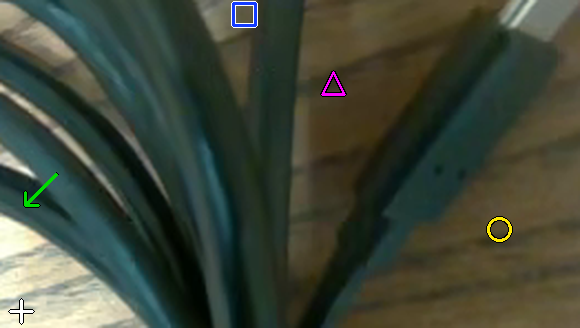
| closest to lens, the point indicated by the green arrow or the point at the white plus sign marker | the point indicated by the green arrow |
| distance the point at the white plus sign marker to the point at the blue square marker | 5.9 centimeters |
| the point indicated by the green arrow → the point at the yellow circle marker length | 5.6 centimeters |
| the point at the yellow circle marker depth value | 8.2 centimeters |
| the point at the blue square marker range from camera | 8.4 centimeters |
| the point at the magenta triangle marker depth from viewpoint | 8.3 centimeters |
